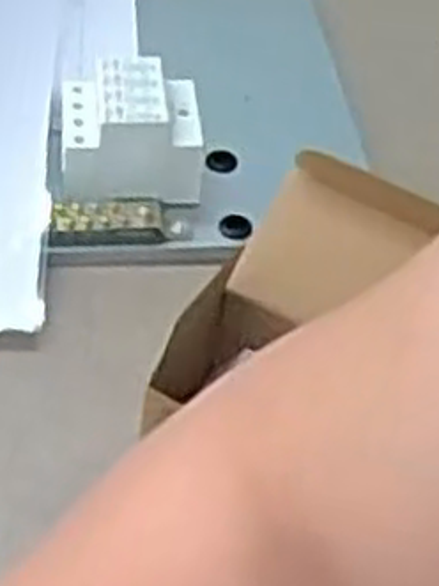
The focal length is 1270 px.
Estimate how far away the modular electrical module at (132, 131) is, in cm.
84.0
